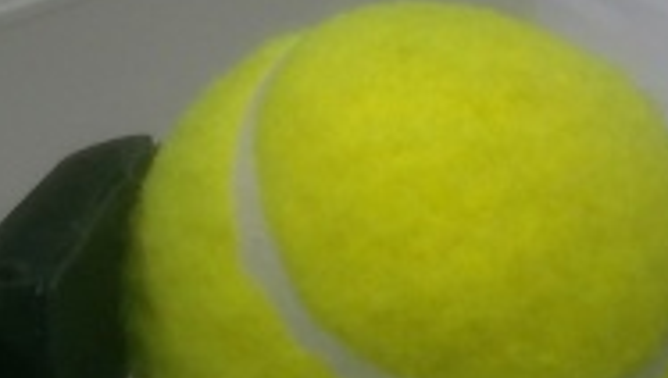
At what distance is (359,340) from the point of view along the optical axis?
0.218 ft

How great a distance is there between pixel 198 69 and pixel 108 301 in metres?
0.159

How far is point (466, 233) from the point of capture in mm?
67

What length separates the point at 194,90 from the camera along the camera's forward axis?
23.5cm

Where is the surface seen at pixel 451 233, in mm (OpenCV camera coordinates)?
(10, 4, 67)

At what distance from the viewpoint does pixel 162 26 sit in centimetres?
21.5

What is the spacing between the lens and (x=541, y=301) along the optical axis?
0.220 feet

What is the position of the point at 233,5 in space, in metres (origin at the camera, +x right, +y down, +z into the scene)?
(-0.029, -0.054, 0.223)

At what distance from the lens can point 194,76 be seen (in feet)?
0.759

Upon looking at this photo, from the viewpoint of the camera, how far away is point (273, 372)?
0.069 metres

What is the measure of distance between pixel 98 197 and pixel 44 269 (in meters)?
0.015

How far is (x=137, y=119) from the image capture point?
230 millimetres

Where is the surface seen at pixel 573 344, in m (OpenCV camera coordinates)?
(0.021, 0.013, 0.068)

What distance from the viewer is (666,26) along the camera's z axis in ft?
1.105
